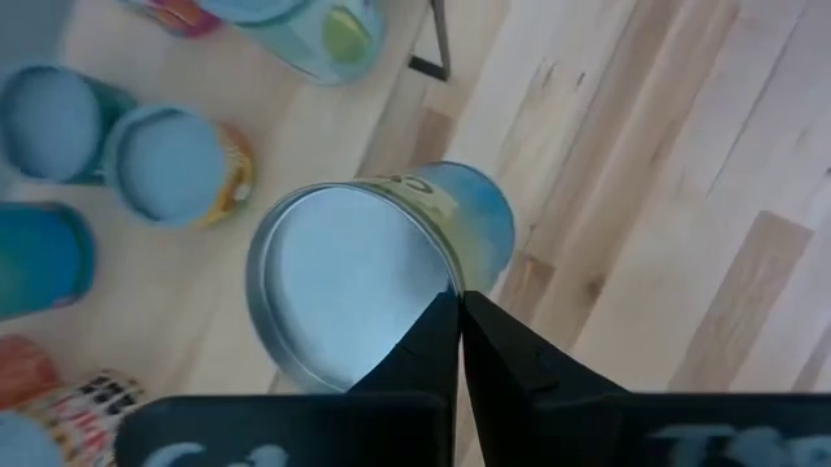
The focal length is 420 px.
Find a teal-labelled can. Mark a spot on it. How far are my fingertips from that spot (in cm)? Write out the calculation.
Where the fingertips would meet: at (458, 311), depth: about 11.0 cm
Teal-labelled can: at (47, 251), depth: about 22.6 cm
Forward = object depth - fingertip depth = 22.6 - 11.0 = 11.6 cm
Right of the fingertips: about -21.2 cm
Down from the fingertips: about -1.2 cm
Total distance = sqrt(forward^2 + right^2 + down^2) = sqrt(11.6^2 + (-21.2)^2 + (-1.2)^2) = 24.2 cm
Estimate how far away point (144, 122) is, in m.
0.211
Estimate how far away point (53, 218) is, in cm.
23.7
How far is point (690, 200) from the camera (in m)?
0.354
